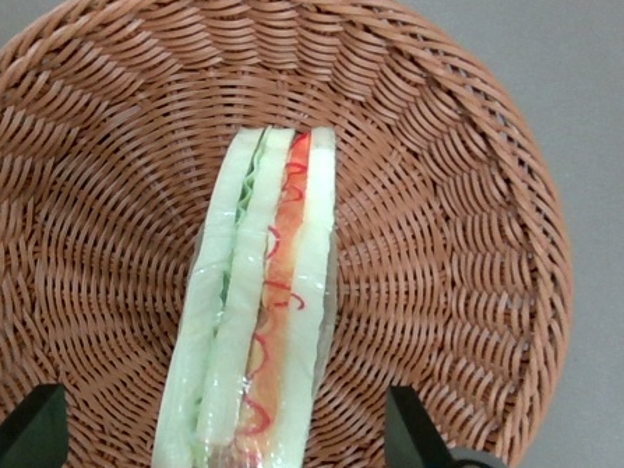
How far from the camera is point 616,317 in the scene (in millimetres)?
305

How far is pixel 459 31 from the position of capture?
27.4 cm

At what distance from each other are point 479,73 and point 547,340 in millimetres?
118

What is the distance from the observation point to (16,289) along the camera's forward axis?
0.879 ft

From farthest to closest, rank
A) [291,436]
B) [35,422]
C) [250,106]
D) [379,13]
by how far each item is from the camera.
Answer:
1. [250,106]
2. [379,13]
3. [291,436]
4. [35,422]

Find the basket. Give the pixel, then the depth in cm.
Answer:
(73, 157), 26.3 cm

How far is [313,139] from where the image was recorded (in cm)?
22.1

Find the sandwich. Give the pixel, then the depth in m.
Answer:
[254,324], 0.181 m

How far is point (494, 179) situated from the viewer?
23.8 cm

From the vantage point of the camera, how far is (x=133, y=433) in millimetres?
286

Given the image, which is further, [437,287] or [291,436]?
[437,287]

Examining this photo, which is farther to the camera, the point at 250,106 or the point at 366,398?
the point at 366,398

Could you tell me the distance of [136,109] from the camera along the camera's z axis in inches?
10.25

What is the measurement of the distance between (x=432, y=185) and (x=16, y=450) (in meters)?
0.22

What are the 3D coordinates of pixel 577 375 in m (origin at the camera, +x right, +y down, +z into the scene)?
(0.145, 0.077, 0.309)

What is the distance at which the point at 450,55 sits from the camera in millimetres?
220

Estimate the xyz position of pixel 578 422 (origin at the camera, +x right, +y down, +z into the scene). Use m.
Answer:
(0.147, 0.105, 0.315)

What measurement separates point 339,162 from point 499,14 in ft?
0.36

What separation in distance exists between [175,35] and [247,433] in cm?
16.7
